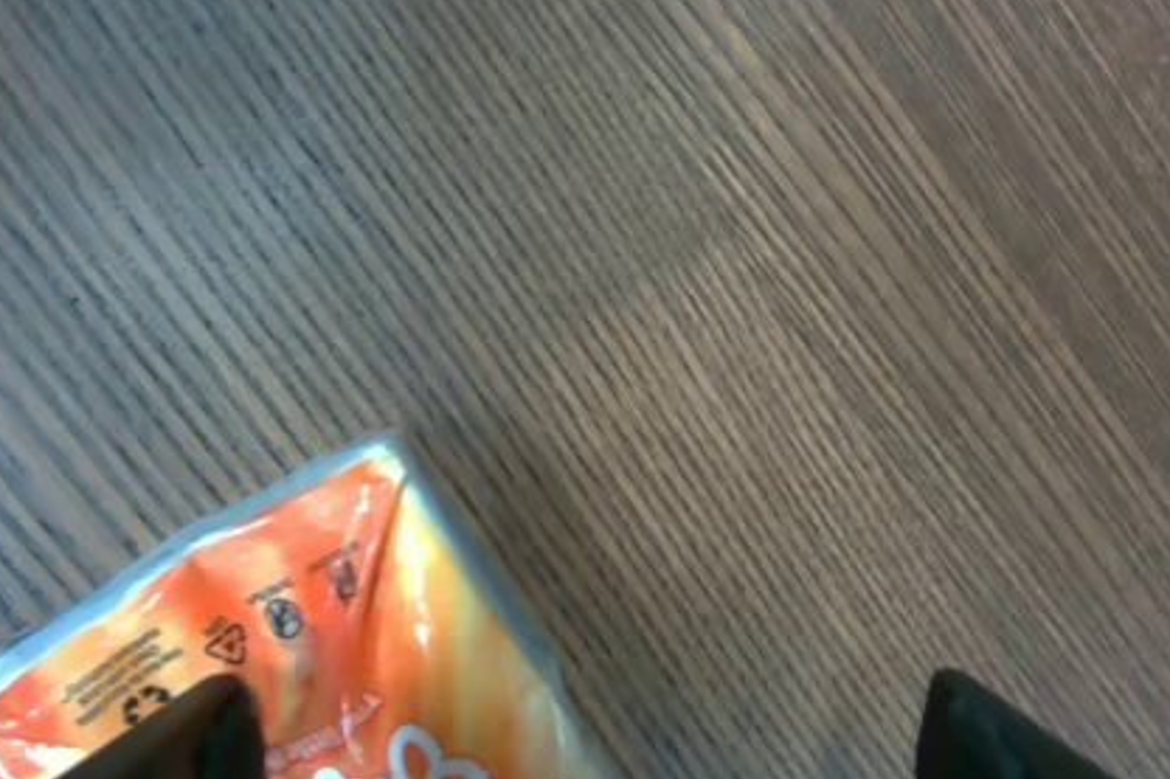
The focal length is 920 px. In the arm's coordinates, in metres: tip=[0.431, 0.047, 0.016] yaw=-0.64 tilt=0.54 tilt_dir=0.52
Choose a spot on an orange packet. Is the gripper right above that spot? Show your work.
Orange packet: pixel (392, 710)
Going straight down, the gripper lands at: (578, 722)
Offset right in the picture ≈ -0.019 m
Offset up in the picture ≈ 0.002 m
Picture right, in the arm's axes = (cos(yaw), sin(yaw)) = (cos(-0.64), sin(-0.64)) = (0.802, -0.597)
Picture up, in the arm's axes = (-sin(yaw), cos(yaw)) = (0.597, 0.802)
Move = offset right · picture right + offset up · picture up = -0.019 · (0.802, -0.597) + 0.002 · (0.597, 0.802) = (-0.014, 0.013) m
Target = tip + move = (0.431, 0.047) + (-0.014, 0.013) = (0.417, 0.060) m
Distance to move = √((-0.014)² + 0.013²) = 0.019 m
Lined up (within 0.02 m)? 0.019 < 0.02, so yes
